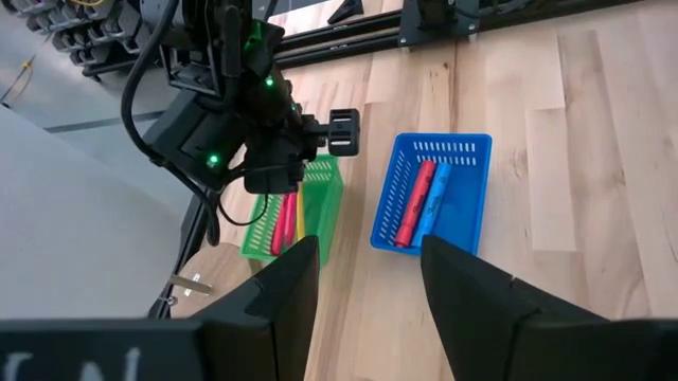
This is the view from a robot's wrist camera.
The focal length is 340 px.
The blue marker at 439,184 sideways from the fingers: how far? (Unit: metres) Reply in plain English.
0.110 metres to the right to line up with the blue marker at 439,184.
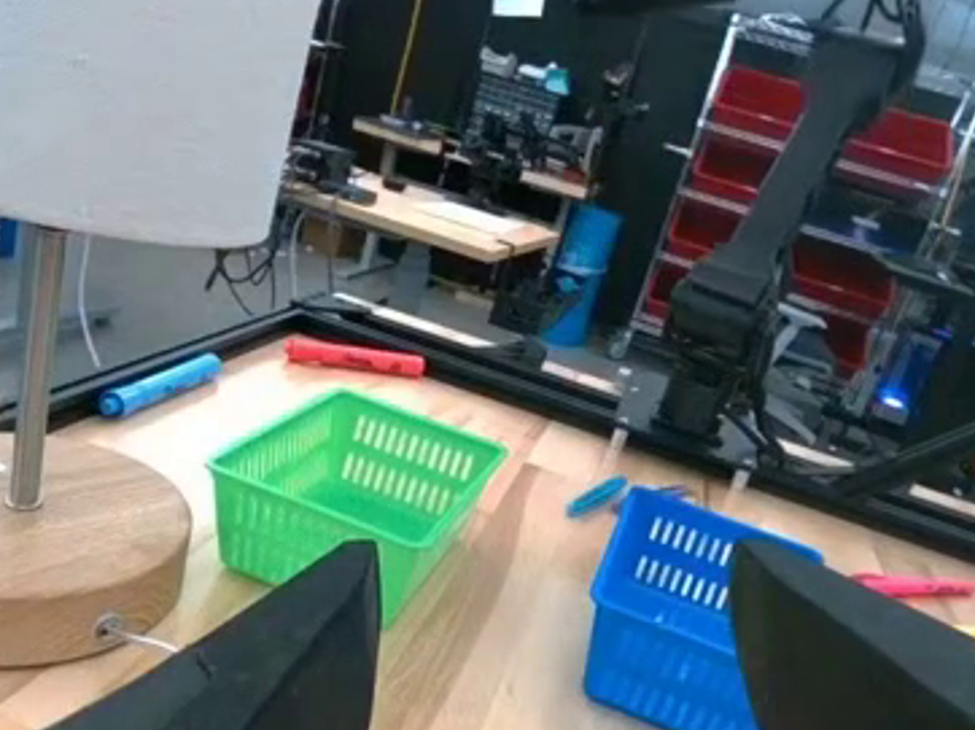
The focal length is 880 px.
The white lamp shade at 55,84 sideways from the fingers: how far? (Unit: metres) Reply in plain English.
0.140 metres to the left to line up with the white lamp shade at 55,84.
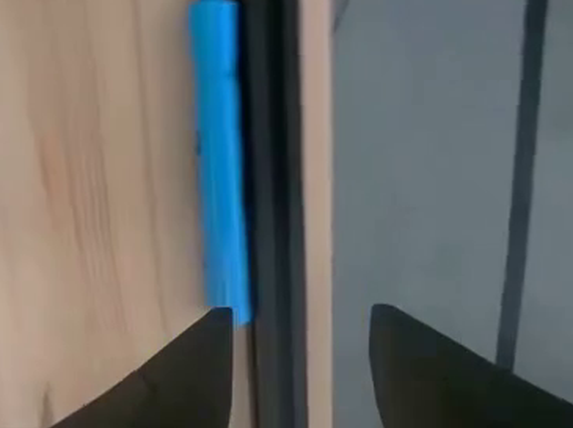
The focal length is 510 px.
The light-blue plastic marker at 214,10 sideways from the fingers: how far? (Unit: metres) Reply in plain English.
0.025 metres to the left to line up with the light-blue plastic marker at 214,10.
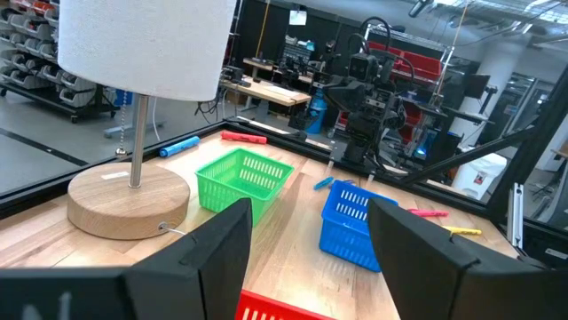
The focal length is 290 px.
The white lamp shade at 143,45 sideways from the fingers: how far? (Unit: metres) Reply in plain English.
0.142 metres to the left to line up with the white lamp shade at 143,45.
